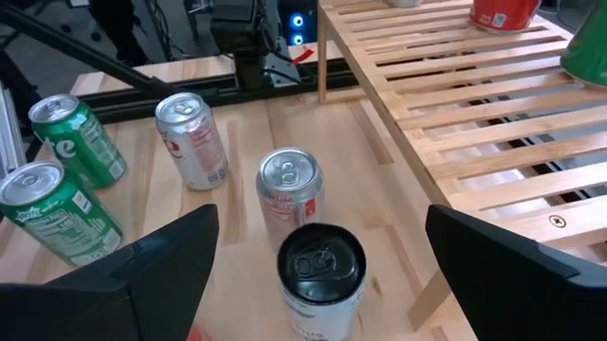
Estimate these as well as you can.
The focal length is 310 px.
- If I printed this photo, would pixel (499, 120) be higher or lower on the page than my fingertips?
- Pixel (499, 120) is higher in the photo.
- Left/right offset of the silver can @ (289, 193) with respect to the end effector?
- From here, 2.2 cm left.
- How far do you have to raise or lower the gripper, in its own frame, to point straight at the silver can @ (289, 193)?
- It's 6.1 cm down.
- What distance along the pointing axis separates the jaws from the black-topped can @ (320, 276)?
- 5.3 cm along the approach axis.
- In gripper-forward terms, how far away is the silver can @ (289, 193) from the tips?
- Still 15.1 cm.
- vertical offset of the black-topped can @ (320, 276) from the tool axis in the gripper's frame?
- Move 6.8 cm down.
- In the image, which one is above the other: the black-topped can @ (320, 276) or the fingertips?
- In the image, the fingertips are above the black-topped can @ (320, 276).
